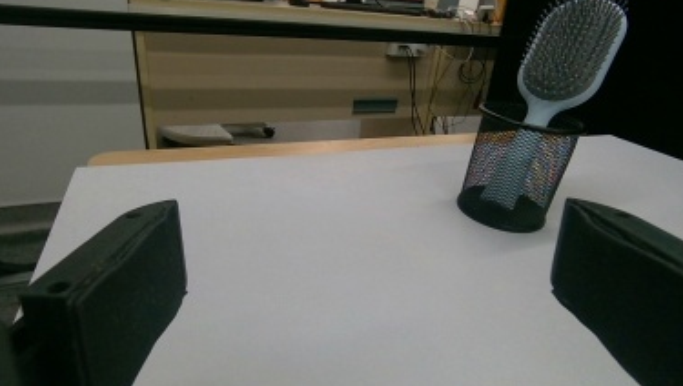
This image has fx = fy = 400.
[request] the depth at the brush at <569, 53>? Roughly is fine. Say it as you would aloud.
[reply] Thirty-six centimetres
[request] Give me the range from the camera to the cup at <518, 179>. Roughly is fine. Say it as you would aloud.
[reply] Thirty-five centimetres
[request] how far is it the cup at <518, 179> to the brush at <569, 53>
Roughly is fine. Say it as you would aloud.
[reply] Thirteen centimetres
